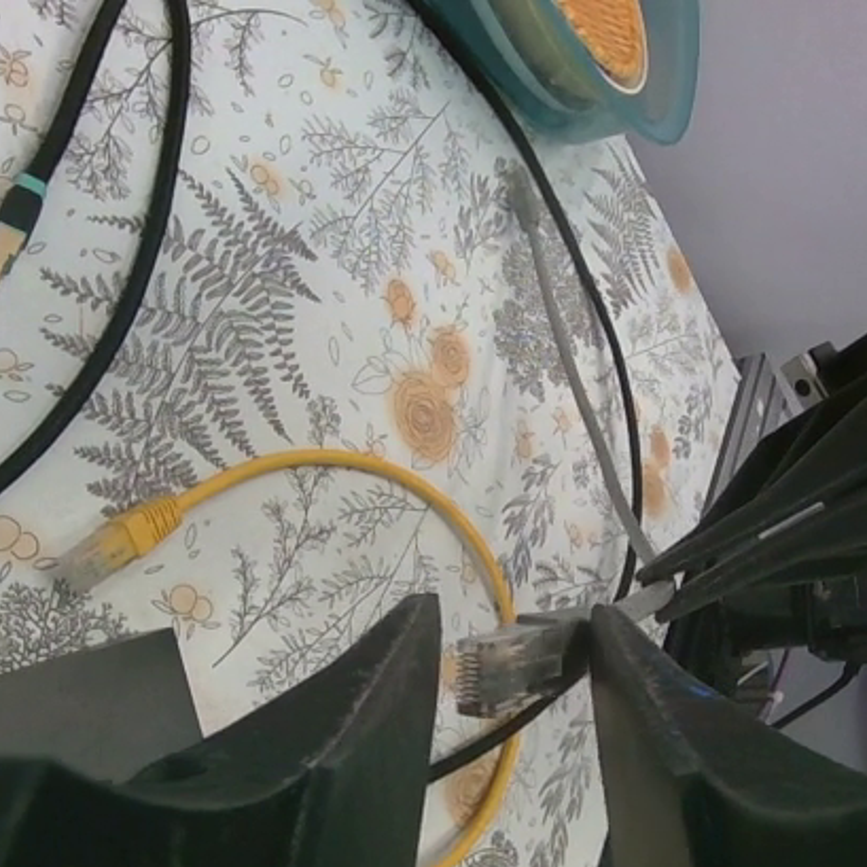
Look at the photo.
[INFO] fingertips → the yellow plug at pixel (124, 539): 6.2 inches
